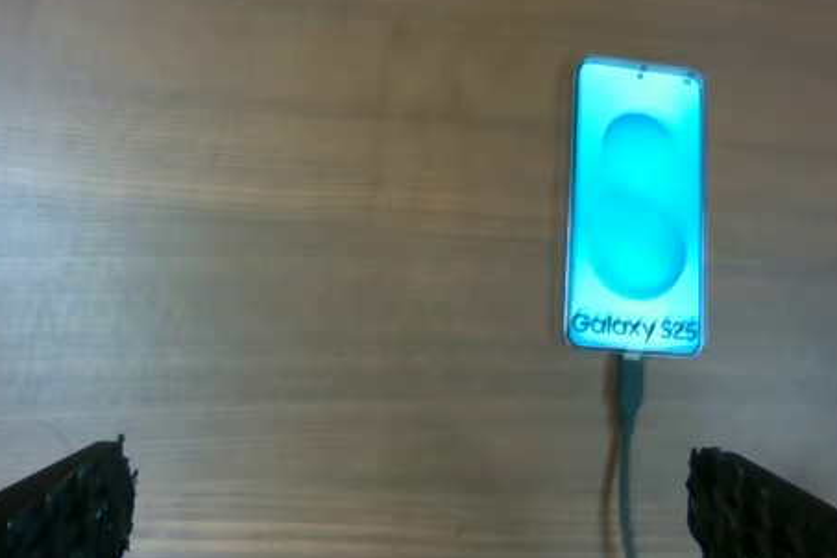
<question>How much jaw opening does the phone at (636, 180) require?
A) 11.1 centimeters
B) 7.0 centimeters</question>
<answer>B</answer>
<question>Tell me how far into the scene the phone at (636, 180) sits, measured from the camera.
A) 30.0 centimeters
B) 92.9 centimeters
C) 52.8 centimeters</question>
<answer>A</answer>
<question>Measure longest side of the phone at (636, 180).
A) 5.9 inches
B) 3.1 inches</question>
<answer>A</answer>
